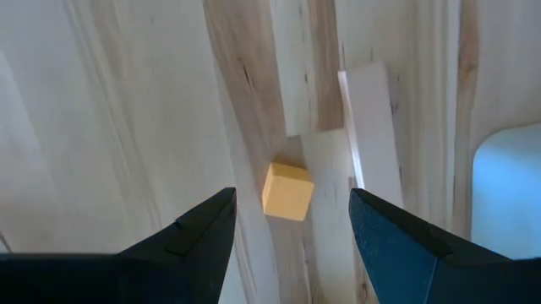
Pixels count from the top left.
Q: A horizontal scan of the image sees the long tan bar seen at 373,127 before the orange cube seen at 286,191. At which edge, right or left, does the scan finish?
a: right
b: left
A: b
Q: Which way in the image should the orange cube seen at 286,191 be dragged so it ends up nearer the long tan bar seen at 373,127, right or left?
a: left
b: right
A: b
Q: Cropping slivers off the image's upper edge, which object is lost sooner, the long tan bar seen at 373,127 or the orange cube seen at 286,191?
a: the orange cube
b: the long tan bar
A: b
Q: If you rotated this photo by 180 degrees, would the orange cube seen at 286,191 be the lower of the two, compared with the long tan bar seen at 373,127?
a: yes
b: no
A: b
